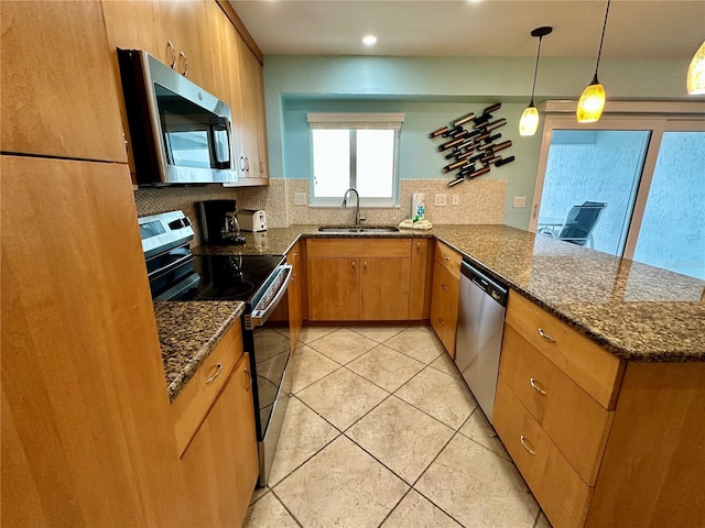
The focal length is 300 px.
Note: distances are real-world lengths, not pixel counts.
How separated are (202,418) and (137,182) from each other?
2.57ft

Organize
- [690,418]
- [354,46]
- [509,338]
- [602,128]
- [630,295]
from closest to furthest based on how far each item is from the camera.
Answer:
1. [690,418]
2. [630,295]
3. [509,338]
4. [354,46]
5. [602,128]

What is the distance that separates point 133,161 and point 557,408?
5.62 ft

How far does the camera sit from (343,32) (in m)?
2.19

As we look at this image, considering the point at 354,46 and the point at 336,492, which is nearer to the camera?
the point at 336,492

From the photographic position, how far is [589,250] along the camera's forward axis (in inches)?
76.5

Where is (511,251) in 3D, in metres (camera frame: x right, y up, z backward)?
(1.02, 0.08, -1.92)

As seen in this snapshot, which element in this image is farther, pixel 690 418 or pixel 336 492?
pixel 336 492

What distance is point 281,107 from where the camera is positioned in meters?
2.73

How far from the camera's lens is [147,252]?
1361 millimetres

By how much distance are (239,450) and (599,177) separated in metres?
4.03

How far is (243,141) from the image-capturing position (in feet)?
7.03

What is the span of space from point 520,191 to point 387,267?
1719 mm

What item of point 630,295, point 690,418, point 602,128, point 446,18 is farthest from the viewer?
point 602,128

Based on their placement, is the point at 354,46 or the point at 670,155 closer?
the point at 354,46

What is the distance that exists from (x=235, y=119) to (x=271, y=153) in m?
0.83

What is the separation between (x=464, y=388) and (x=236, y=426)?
4.99 feet

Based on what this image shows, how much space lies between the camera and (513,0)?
71.8 inches

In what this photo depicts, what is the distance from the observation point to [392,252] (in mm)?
2629

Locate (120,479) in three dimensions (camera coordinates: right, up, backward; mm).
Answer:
(-369, -343, -477)

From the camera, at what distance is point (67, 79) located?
38 centimetres

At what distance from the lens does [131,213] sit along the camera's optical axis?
50 centimetres

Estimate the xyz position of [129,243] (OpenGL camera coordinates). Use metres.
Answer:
(-0.37, 0.03, -0.50)
